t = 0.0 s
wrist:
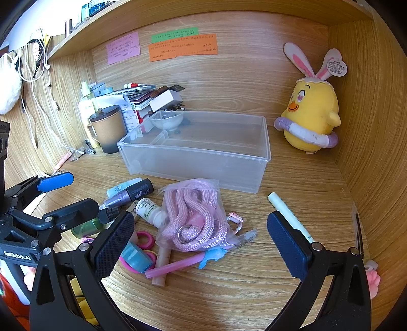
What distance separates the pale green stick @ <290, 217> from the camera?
18.7 centimeters
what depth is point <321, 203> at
20.7 centimeters
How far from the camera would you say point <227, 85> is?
39.2 centimeters
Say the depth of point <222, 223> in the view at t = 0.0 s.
17.1 centimeters
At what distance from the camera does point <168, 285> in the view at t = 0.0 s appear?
14.4 centimeters
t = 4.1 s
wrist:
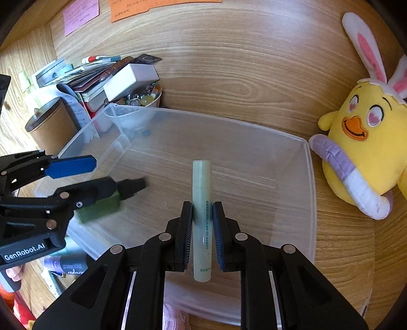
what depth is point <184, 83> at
25.1 centimeters
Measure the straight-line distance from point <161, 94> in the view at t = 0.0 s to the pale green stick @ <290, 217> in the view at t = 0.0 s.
40.3 centimeters
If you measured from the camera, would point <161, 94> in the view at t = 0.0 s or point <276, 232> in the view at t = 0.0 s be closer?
Point <276, 232> in the view at t = 0.0 s
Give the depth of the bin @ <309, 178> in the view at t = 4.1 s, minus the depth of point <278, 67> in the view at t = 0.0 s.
-20.9 centimeters
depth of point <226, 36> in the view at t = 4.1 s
16.8 centimeters
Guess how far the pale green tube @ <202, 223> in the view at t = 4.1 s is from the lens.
11.3 centimeters
